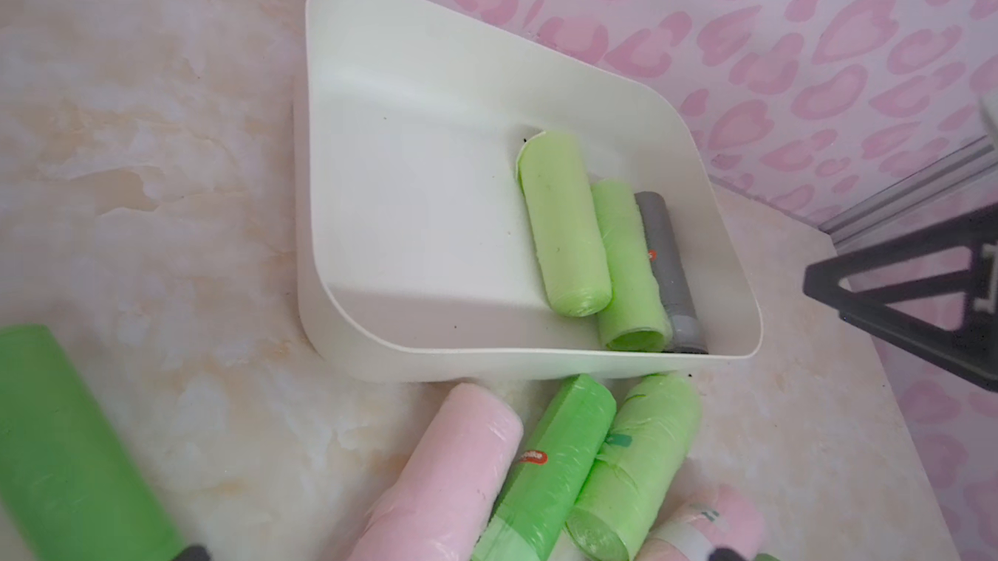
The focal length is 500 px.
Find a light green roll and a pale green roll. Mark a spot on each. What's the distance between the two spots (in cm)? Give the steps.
Light green roll: at (643, 452), depth ~ 32.4 cm
Pale green roll: at (632, 319), depth ~ 37.0 cm
Difference across the image ~ 7.9 cm
Depth difference = 37.0 - 32.4 = 4.6 cm
Total distance = sqrt(difference across the image**2 + depth difference**2) = sqrt(7.9**2 + 4.6**2) = 9.1 cm
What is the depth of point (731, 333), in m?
0.408
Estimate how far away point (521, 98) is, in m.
0.449
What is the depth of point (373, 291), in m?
0.331
